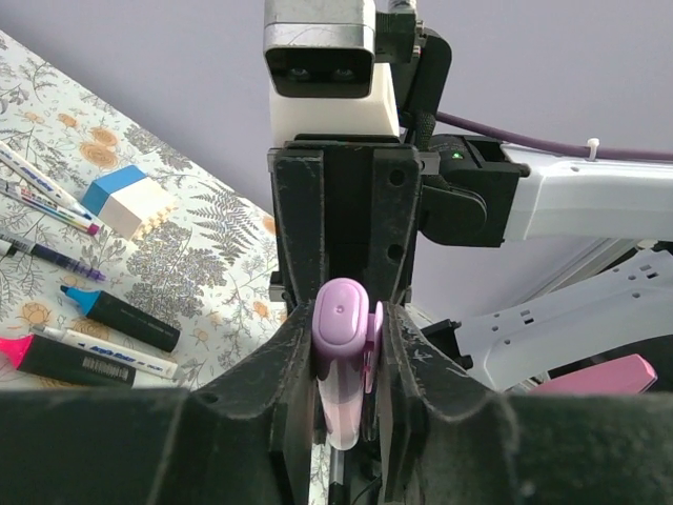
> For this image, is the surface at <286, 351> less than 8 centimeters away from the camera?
No
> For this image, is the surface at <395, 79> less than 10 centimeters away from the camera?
No
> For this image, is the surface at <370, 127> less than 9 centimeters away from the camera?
No
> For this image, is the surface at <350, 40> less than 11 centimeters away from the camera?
No
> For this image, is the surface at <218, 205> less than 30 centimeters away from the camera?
No
